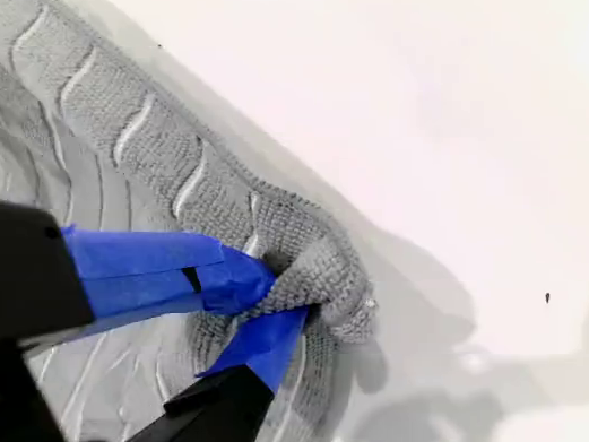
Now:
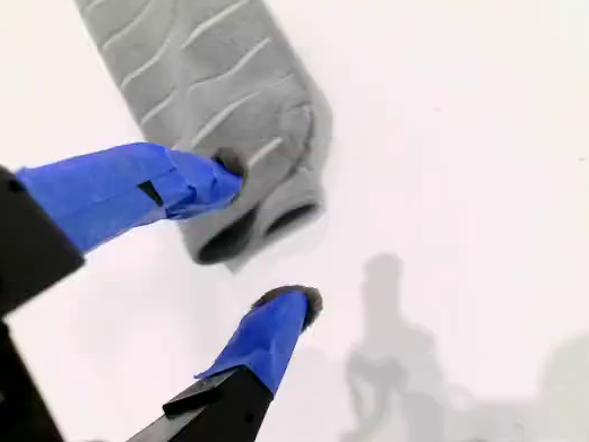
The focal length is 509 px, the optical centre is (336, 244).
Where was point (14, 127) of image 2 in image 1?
out of view
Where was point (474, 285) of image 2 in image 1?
out of view
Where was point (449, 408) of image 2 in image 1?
out of view
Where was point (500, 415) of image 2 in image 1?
out of view
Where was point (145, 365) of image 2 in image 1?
out of view
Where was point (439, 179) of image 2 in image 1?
out of view
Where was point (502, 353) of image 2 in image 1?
out of view
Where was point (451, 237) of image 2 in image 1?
out of view
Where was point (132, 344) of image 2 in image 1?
out of view
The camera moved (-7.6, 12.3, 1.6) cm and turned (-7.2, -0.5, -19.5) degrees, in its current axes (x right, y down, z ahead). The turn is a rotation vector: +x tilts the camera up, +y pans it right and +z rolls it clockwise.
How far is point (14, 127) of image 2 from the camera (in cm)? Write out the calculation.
Same point in image 1: out of view, so can't triangulate
Estimated depth ≈ 33.9 cm
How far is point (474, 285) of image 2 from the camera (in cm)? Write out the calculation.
Same point in image 1: out of view, so can't triangulate
Estimated depth ≈ 21.4 cm
